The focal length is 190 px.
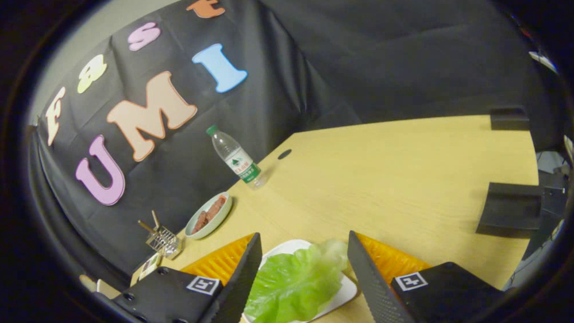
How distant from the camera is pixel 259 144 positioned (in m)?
0.868

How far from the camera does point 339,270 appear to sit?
0.139 metres

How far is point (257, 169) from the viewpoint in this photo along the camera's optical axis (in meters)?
0.506

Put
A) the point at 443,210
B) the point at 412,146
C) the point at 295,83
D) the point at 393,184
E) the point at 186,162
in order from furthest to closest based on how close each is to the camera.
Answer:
the point at 295,83 > the point at 186,162 > the point at 412,146 > the point at 393,184 > the point at 443,210

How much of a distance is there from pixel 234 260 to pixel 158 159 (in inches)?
31.89

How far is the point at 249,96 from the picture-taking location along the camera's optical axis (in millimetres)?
848

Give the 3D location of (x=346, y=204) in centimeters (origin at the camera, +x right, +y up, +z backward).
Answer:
(8.0, -6.8, -24.2)

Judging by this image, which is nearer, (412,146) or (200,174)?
(412,146)

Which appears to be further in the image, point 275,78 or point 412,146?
point 275,78

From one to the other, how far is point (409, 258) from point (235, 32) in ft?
3.985

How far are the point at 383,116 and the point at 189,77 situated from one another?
0.992 metres

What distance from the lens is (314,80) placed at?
37.79 inches

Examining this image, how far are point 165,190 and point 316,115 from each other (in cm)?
88.3

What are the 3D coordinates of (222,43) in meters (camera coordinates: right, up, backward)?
(-0.368, 0.714, -0.776)

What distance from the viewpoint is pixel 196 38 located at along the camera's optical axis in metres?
0.711

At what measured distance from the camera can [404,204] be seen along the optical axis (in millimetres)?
178

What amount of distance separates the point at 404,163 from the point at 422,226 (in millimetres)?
122

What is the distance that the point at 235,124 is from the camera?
0.840 meters

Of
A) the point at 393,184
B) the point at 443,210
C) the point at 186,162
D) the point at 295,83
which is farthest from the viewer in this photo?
the point at 295,83

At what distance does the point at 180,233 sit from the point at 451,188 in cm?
81.6

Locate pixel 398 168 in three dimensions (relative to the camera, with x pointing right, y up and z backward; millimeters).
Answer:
(157, -11, -233)

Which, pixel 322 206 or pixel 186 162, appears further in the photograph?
pixel 186 162

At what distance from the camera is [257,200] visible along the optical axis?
0.434 metres
